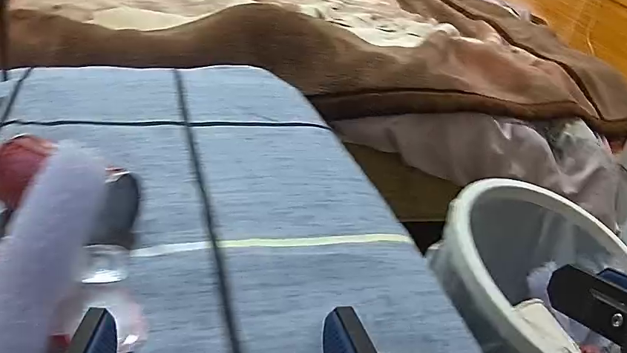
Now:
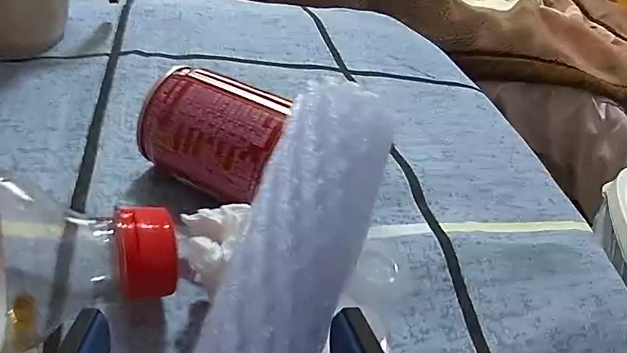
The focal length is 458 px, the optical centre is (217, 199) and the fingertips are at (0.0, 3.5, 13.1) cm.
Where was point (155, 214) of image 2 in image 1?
out of view
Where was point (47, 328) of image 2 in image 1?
out of view
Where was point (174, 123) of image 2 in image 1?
[7, 178]
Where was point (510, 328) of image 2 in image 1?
[267, 323]
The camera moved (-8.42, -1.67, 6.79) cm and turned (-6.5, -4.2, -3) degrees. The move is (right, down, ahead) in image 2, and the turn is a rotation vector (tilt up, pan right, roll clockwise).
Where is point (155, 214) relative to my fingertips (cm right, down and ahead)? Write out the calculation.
Same point in image 1: out of view, so can't triangulate
Depth by eye ≈ 13.9 cm
Right of the camera = (x − centre x) × depth / focal length = (155 − 217) × 13.9 / 458 = -1.9 cm
Down from the camera = (y − centre y) × depth / focal length = (214 − 199) × 13.9 / 458 = 0.5 cm
From the fingertips = (right, down, depth) − fingertips = (-1.9, 0.5, 13.9) − (0.0, 3.5, 13.1) = (-1.9, -3.0, 0.8) cm
Would the fingertips close on that exact spot? no
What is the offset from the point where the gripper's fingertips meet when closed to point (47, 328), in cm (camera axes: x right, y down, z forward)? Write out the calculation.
Same point in image 1: out of view, so can't triangulate
Depth by eye ≈ 14.4 cm
Right of the camera ≈ -5.8 cm
Down from the camera ≈ 4.4 cm
From the fingertips = (right, down, depth) − fingertips = (-5.8, 4.4, 14.4) − (0.0, 3.5, 13.1) = (-5.8, 0.9, 1.3) cm
Would the fingertips close on that exact spot? no
